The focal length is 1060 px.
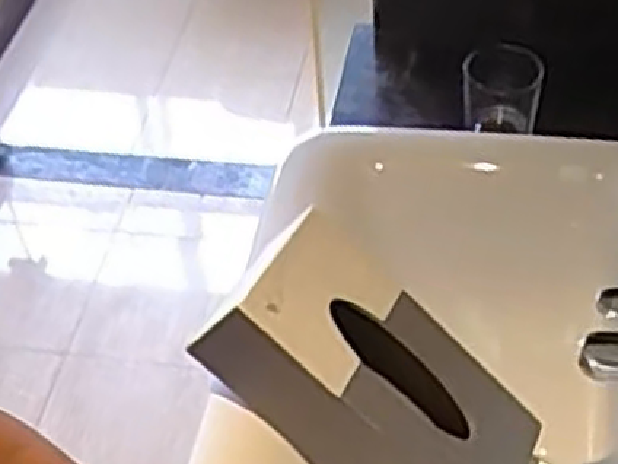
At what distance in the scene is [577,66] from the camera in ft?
3.761

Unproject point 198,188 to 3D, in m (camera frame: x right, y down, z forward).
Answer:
(-0.209, -0.080, 2.062)

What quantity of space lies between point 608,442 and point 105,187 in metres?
1.496

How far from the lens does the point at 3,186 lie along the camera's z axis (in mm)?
2170

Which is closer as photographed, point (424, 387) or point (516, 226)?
point (424, 387)

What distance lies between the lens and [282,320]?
0.688m

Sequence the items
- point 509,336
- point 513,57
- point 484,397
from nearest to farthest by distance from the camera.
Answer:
point 484,397 < point 509,336 < point 513,57

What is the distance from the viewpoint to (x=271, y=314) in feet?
2.242

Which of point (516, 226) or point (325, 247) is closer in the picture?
point (325, 247)

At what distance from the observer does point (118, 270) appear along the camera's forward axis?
7.977 feet

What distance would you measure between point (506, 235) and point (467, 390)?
7.11 inches

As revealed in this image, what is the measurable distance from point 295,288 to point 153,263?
1.705 m

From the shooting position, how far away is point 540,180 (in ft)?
2.932

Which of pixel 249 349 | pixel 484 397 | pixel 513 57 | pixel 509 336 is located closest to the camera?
pixel 249 349

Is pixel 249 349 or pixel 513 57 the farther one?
pixel 513 57

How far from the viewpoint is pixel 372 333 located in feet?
2.432

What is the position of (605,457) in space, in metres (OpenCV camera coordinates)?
(0.237, 0.179, 0.819)

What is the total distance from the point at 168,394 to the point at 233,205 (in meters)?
0.445

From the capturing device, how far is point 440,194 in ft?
2.951

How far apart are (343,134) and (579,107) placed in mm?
368

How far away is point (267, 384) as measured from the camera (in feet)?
2.305

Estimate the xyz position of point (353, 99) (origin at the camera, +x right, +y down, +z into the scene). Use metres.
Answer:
(0.050, -0.143, 1.170)

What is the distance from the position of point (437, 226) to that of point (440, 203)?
21 millimetres
